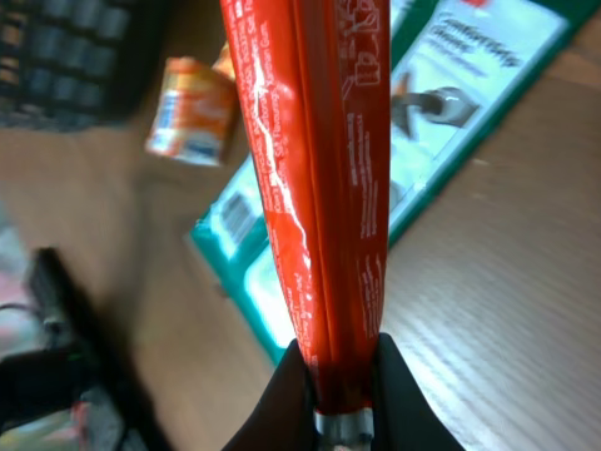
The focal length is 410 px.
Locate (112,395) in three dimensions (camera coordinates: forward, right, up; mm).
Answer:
(404, -179, -163)

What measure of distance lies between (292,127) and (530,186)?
0.173 meters

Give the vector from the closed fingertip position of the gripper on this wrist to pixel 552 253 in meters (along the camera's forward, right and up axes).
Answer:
(0.088, 0.112, 0.021)

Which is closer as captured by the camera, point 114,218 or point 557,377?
point 557,377

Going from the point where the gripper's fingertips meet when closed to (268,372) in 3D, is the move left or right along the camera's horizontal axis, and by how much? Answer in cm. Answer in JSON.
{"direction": "left", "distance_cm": 3.1}

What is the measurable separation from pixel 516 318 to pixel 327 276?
0.542 ft

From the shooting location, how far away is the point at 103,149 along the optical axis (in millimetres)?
492

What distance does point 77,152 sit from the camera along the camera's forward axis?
1.774 feet

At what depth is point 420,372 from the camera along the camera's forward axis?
22.3 cm

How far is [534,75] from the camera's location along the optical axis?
18.9 centimetres

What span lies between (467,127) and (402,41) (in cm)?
6.6

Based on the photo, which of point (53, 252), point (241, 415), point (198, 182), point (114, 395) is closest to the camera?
point (241, 415)

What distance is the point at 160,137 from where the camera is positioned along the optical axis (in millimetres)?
319

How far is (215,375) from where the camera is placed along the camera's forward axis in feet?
1.103

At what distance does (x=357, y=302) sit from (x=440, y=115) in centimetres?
17.0

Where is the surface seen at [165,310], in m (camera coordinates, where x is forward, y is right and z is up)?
(0.389, -0.124, -0.079)

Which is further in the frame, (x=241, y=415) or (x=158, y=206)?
(x=158, y=206)

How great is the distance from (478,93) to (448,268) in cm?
9.3

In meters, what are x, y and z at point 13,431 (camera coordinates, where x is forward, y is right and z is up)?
(0.377, -0.250, -0.181)

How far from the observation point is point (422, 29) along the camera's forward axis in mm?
219

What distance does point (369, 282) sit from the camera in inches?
2.84

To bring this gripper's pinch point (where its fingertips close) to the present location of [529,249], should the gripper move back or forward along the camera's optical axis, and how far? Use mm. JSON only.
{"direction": "forward", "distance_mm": 96}

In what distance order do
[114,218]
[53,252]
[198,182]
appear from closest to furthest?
[198,182] → [114,218] → [53,252]

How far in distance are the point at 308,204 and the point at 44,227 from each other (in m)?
0.638

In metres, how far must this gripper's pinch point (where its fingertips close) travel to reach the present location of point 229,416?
0.263

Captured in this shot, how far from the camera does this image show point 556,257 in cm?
18.2

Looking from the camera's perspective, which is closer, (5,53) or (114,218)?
(5,53)
